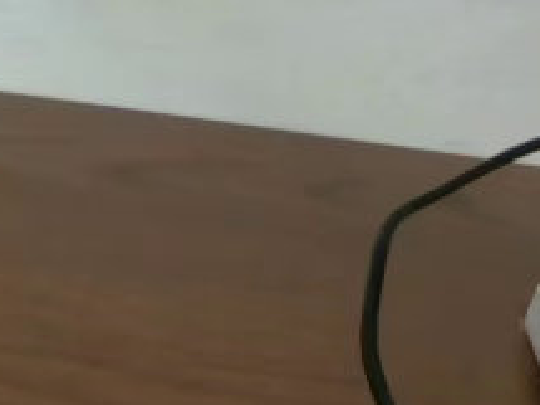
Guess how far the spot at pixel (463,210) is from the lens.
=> around 54.4 centimeters
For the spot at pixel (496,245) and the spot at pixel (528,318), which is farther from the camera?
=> the spot at pixel (496,245)
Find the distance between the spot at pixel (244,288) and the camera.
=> around 42.9 centimeters
